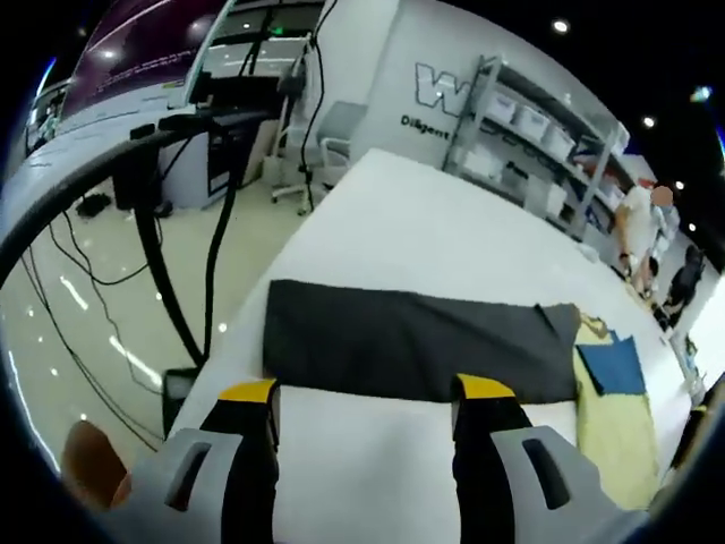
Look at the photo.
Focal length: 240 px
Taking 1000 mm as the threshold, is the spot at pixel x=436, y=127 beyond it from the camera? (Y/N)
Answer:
Y.
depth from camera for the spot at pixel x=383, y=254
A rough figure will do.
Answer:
26 cm.
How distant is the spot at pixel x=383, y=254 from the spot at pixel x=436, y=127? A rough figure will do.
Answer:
245 cm.
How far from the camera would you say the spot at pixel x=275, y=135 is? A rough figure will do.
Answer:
188 cm.
